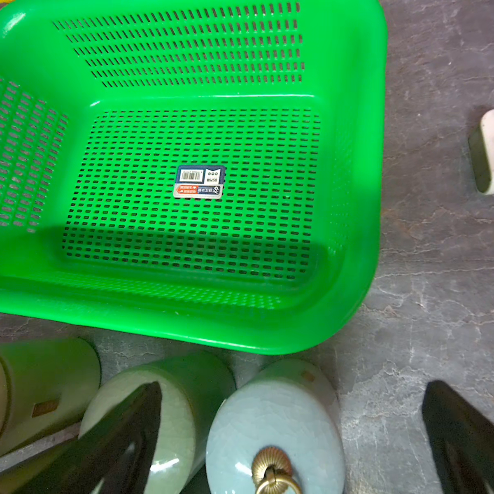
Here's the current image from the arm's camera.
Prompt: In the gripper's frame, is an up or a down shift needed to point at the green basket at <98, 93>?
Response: For pointing at the green basket at <98, 93>, the required vertical shift in the gripper's own frame is up.

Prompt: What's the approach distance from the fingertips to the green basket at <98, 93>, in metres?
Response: Approximately 0.310 metres.

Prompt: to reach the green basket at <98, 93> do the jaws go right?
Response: no

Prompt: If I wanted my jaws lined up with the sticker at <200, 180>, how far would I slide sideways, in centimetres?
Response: For the sticker at <200, 180>: 9.6 centimetres to the left.

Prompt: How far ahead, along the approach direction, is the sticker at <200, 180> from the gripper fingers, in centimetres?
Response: That'd be 23.0 centimetres.

